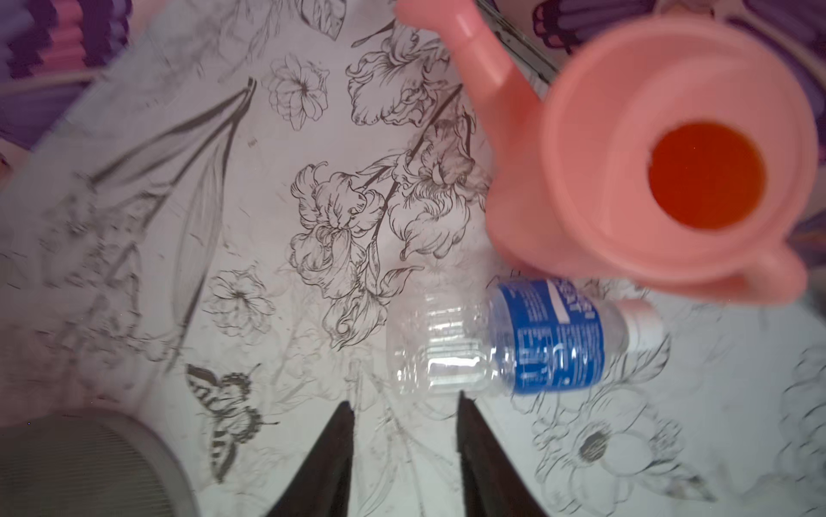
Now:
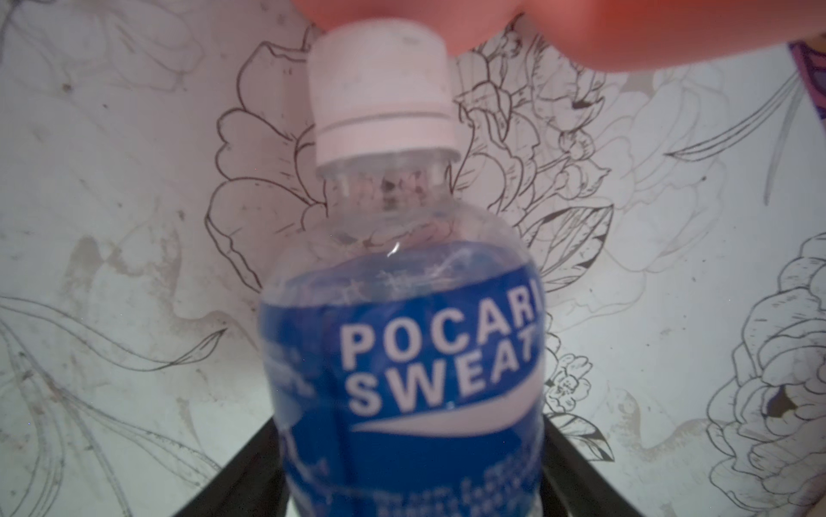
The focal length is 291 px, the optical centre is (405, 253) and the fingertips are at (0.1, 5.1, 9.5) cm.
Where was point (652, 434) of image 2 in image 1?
[740, 483]
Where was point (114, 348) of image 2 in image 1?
[426, 407]
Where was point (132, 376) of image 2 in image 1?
[432, 422]
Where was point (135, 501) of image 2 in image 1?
[425, 496]
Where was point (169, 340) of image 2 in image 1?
[450, 404]
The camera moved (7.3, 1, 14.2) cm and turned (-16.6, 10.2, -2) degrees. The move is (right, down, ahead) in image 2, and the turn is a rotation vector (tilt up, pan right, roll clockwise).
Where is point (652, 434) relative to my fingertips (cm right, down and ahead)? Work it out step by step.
Same point in image 1: (740, 483)
Lens distortion: small, but non-square pixels can throw off triangulation
Depth by eye ≈ 12.9 cm
Right of the camera ≈ 11.0 cm
Down from the camera ≈ 7.5 cm
From the fingertips = (right, down, depth) - fingertips = (11.0, 7.5, 12.9) - (0.1, 5.1, 9.5) = (10.9, 2.4, 3.4) cm
Between the fingers? no
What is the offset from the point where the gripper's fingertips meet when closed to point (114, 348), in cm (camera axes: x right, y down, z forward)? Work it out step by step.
Same point in image 1: (426, 407)
Lens distortion: small
Corrected for the turn = (426, 407) rotated by (16.6, -10.2, 2) degrees = (371, 311)
Shift in x = 371 - 114 = 257 px
Pixels from centre = 371 - 405 = -34 px
Depth = (focal length × move right - pixels from centre × move ahead) / shift = (291 × 7.3 - (-34) × 14.2) / 257 = (2124.3 - (-482.8)) / 257 = 2607.1 / 257 = 10.1 cm
Right of the camera ≈ -10.1 cm
Down from the camera ≈ 3.1 cm
From the fingertips = (right, down, depth) - fingertips = (-10.1, 3.1, 10.1) - (0.1, 5.1, 9.5) = (-10.2, -2.0, 0.6) cm
Between the fingers? no
